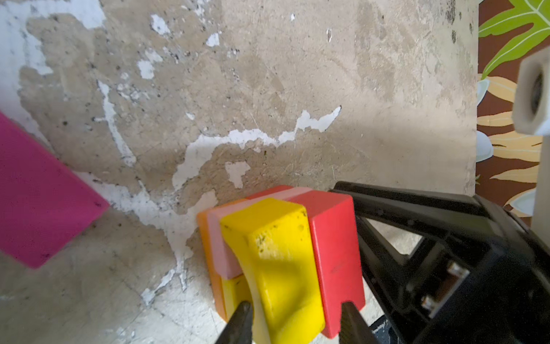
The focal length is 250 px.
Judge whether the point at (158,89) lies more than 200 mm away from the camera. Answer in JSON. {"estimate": false}
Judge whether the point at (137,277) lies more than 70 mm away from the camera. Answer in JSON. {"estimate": true}
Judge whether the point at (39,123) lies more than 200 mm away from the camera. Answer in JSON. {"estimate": false}
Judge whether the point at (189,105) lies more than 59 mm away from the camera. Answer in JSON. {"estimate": true}
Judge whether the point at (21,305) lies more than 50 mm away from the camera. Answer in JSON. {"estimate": true}
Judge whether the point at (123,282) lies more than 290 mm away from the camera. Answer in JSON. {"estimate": false}
